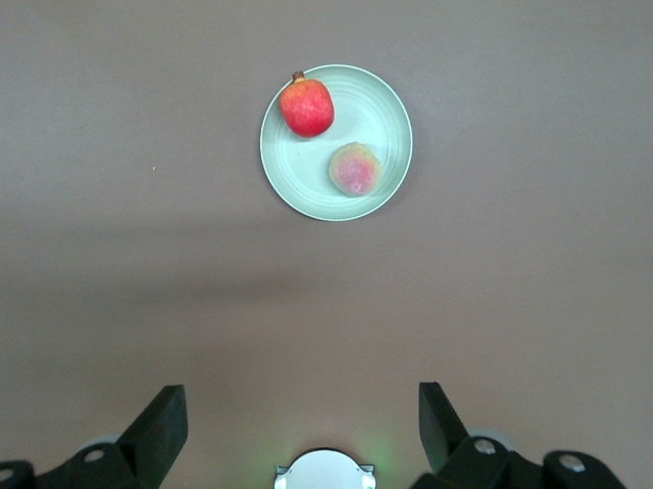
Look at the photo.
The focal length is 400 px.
What depth would a depth sensor at the camera report for the spot at pixel 244,71?

58.3 cm.

What's the z-distance of the spot at pixel 603,206 from the camera?

62.8 cm.

Is it more than 20 cm from the camera to the spot at pixel 616,72?

Yes.

How far into the scene is the spot at pixel 470,312, counting from the camera?

67.0 cm.

